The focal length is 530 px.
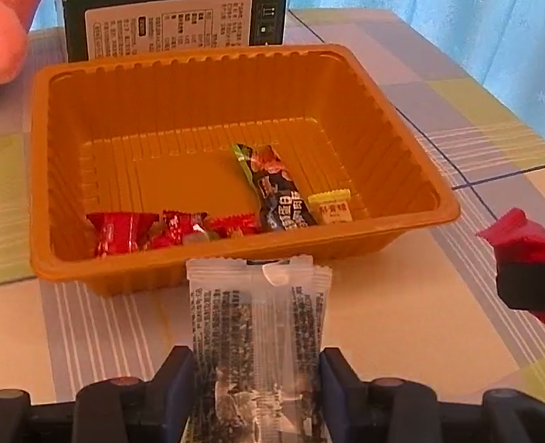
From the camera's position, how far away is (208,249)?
29.0 centimetres

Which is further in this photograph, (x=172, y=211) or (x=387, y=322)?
(x=172, y=211)

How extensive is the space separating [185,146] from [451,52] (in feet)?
2.030

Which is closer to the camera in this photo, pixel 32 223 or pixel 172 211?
pixel 32 223

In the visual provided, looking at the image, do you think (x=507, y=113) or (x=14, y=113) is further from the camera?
(x=507, y=113)

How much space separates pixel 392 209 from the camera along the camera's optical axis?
0.391 m

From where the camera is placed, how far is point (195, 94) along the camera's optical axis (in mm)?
437

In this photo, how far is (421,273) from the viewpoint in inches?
14.98

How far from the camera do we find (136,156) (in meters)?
0.423

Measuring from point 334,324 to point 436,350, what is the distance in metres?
0.071

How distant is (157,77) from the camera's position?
417 millimetres

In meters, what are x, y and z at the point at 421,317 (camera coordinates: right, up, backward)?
(0.102, -0.065, -0.350)

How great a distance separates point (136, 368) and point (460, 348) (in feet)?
0.687

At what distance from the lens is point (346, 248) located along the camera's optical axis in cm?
35.9

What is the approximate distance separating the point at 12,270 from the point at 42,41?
368mm

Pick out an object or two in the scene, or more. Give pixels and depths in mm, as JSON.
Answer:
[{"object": "red packet", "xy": [521, 238], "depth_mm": 191}]

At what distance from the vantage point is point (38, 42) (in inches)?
22.83

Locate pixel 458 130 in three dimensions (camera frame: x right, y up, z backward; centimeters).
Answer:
(19.3, 9.5, -52.3)
